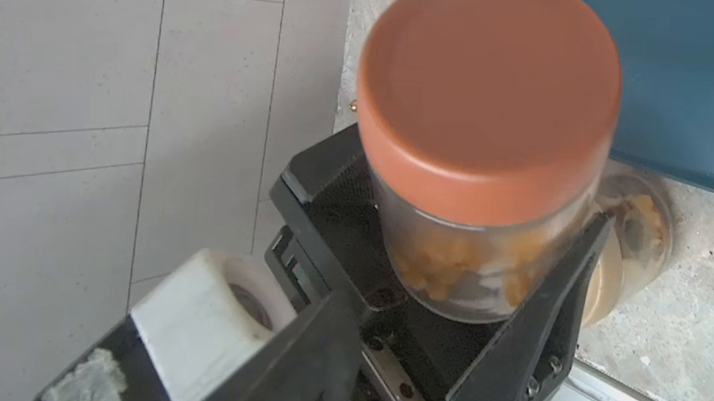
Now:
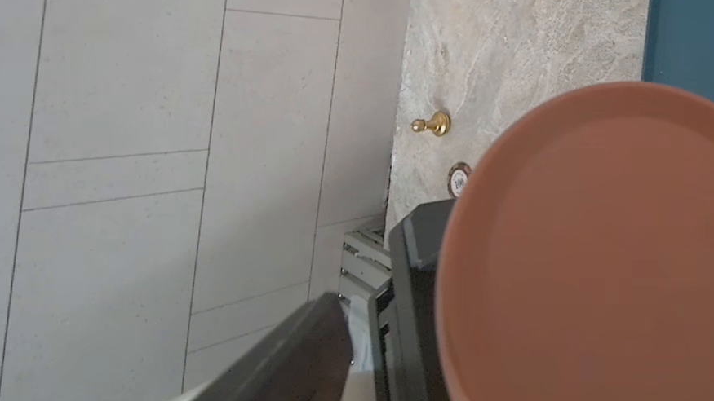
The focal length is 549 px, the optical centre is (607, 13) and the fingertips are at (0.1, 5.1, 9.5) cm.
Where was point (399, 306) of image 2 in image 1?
[300, 236]
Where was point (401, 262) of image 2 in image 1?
[291, 206]
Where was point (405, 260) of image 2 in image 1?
[295, 202]
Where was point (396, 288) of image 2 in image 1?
[293, 227]
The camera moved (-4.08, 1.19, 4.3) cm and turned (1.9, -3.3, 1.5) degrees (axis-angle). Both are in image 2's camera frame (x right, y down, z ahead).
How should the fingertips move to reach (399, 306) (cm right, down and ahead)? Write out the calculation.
In image 1: (300, 236)
Lens distortion: small
Without the rotation = (300, 236) rotated by (-1.9, 3.3, -1.5) degrees = (342, 258)
Shift in x = 342 - 399 = -57 px
Pixels from centre = 342 - 607 = -265 px
Depth = (focal length * move right - pixels from centre * move ahead) / shift = (549 * (-4.08) - (-265) * 4.3) / (-57) = (-2239.92 - (-1139.5)) / (-57) = -1100.42 / (-57) = 19.3 cm
Right of the camera: about -7.3 cm
Down from the camera: about 9.6 cm
From the fingertips = (right, down, depth) - fingertips = (-7.3, 9.6, 19.3) - (0.1, 5.1, 9.5) = (-7.4, 4.5, 9.8) cm
Is that point where the fingertips would close? no
